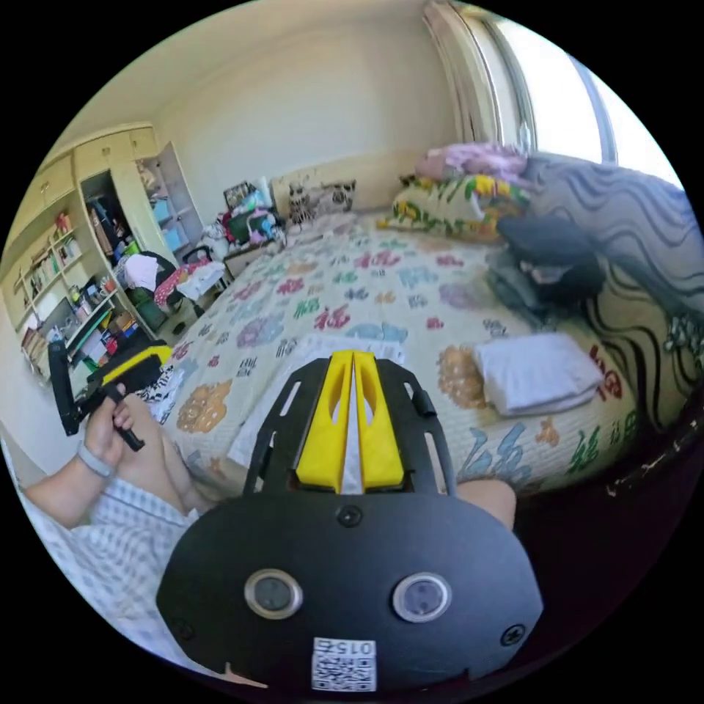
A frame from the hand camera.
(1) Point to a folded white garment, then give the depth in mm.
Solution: (536,378), 326 millimetres
